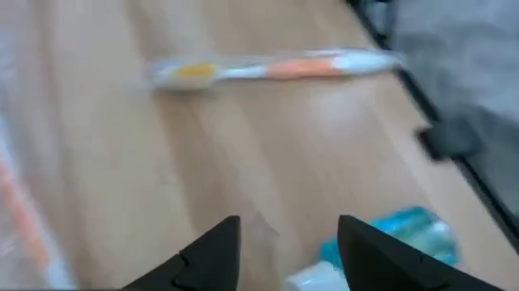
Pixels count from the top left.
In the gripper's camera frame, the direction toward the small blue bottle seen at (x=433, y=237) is down.
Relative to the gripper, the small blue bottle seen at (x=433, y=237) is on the right.
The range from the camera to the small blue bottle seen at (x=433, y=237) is 15 centimetres.
